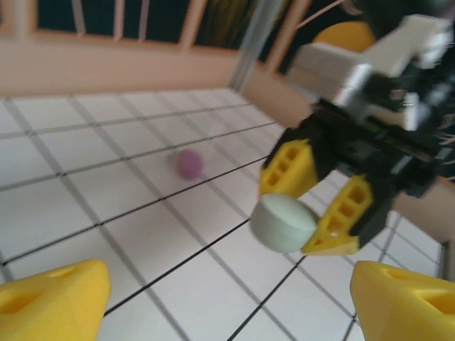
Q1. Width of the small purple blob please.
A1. Roughly 4.6 centimeters

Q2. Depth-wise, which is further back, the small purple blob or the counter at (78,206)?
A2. The small purple blob

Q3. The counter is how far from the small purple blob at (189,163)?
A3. Roughly 18.2 centimeters

